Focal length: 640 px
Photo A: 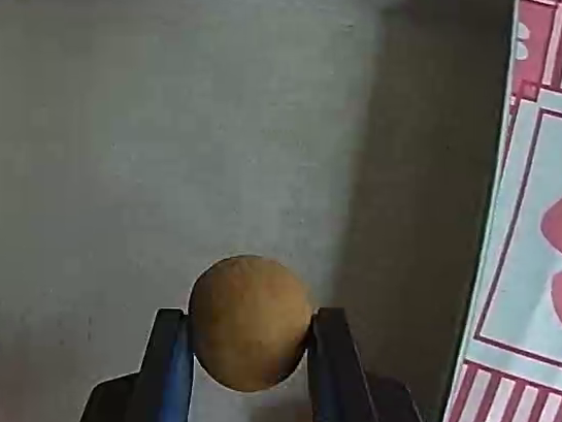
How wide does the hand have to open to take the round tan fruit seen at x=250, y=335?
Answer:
0.022 m
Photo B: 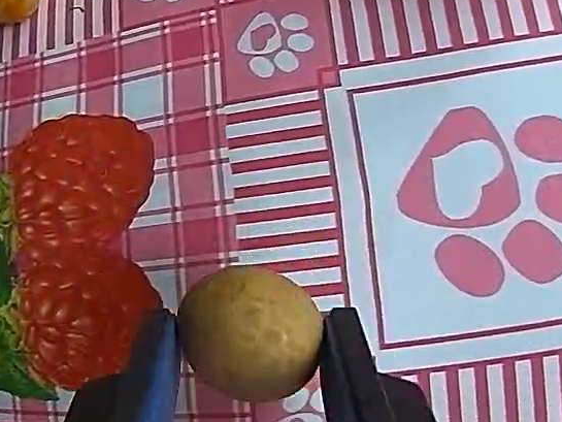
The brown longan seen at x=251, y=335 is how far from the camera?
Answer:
0.107 m
